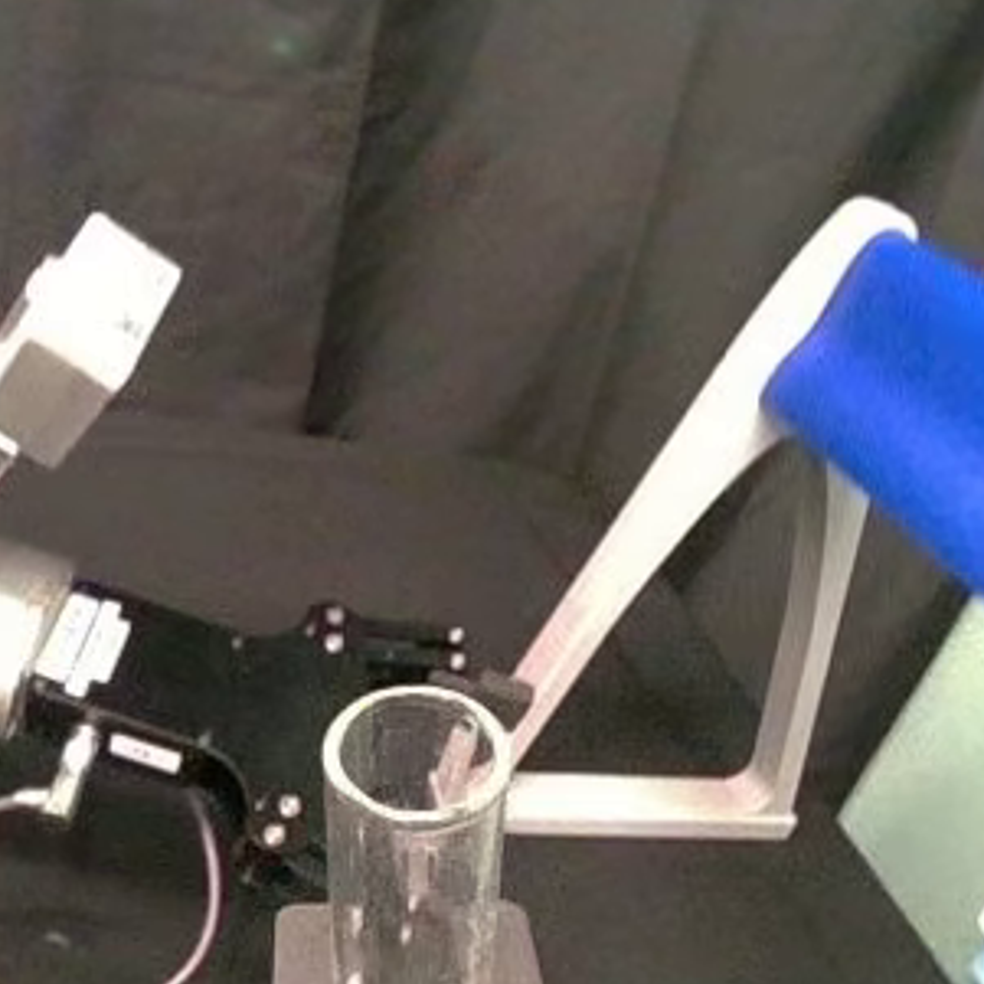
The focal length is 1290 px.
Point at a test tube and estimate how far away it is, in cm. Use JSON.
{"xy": [413, 756], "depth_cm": 15.4}
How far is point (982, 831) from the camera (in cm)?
89.3
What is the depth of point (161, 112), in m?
0.733
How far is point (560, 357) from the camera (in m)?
0.840
